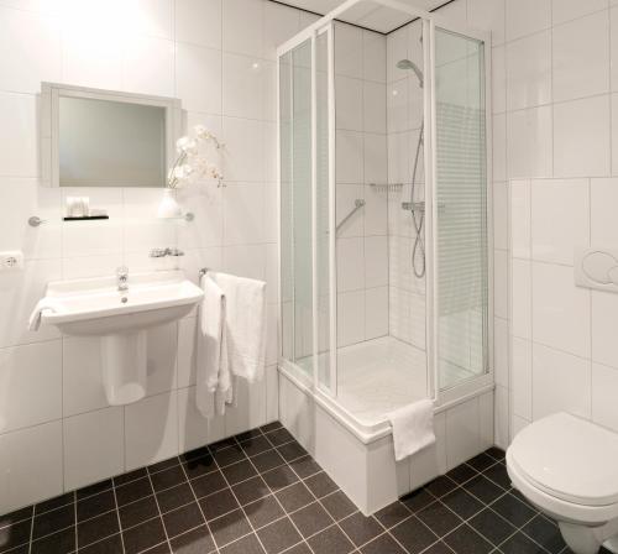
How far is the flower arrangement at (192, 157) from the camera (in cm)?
209.4
